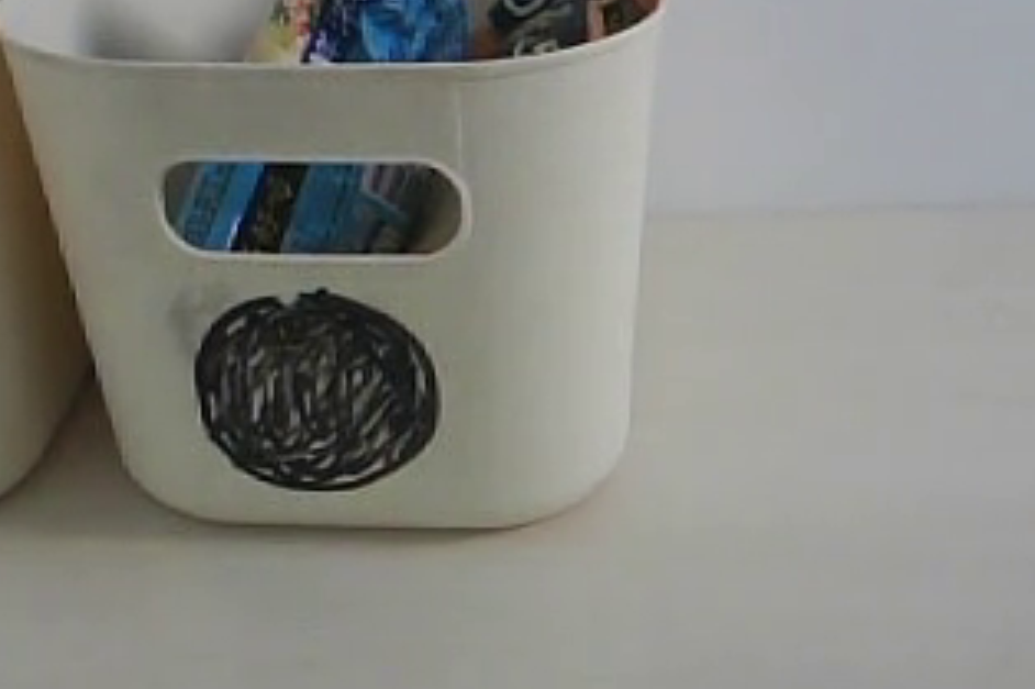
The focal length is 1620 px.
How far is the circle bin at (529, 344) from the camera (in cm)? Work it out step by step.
Actual size ≈ 15.7 cm
Edges: (47, 189), (644, 189)
Size in pixels = 644 - 47 = 597 px
Depth = focal length × actual size / size in pixels = 1620 × 15.7 / 597 = 42.6 cm
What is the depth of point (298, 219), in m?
0.47
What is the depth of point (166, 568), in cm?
47.0
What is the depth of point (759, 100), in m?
0.65
